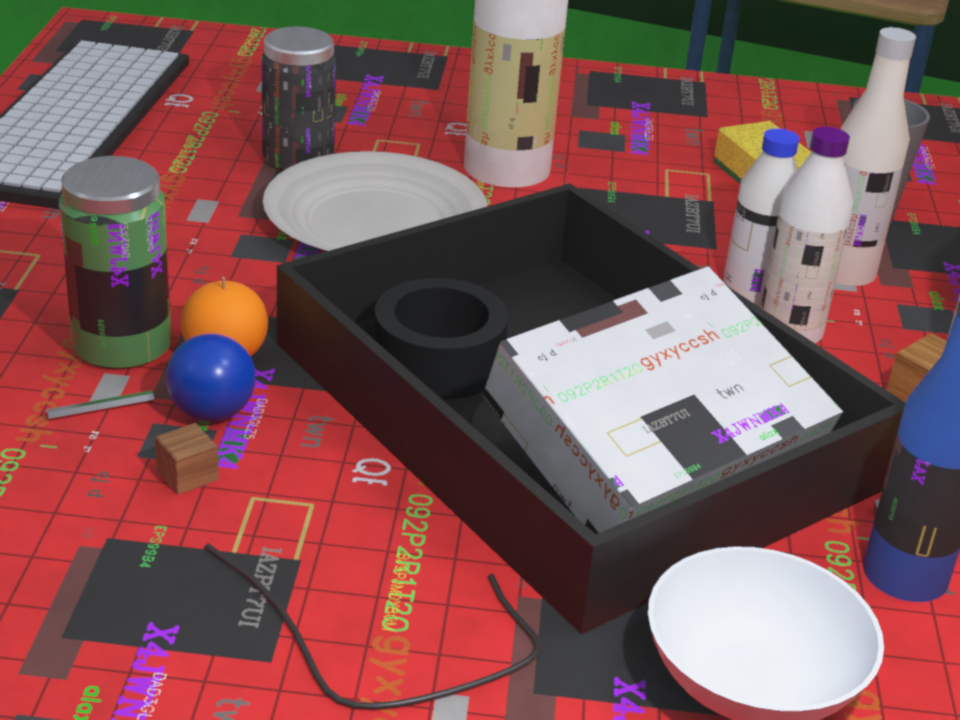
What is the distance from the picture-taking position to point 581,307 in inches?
53.11

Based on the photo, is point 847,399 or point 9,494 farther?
point 847,399

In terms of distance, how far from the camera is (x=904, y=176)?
1.489 m

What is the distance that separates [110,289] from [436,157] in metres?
0.490

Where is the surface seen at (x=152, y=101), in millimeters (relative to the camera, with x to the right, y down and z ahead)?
(-344, -271, 1626)

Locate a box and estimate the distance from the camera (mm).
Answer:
[653, 398], 1084 mm

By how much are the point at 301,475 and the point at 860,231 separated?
22.54 inches

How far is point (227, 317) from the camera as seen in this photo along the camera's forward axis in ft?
3.952

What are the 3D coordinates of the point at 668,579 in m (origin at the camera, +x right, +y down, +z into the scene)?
(0.121, 0.141, 0.994)

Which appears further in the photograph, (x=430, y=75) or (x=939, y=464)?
(x=430, y=75)

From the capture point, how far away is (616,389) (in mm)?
1082

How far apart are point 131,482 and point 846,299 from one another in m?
0.663

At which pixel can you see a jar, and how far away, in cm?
(115, 261), 116.7 cm

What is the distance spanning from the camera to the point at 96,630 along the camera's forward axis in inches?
38.79

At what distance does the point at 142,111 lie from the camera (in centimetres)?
160.0

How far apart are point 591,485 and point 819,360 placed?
0.240m

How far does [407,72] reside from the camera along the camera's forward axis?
1756mm

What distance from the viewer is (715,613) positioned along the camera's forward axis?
3.338 ft
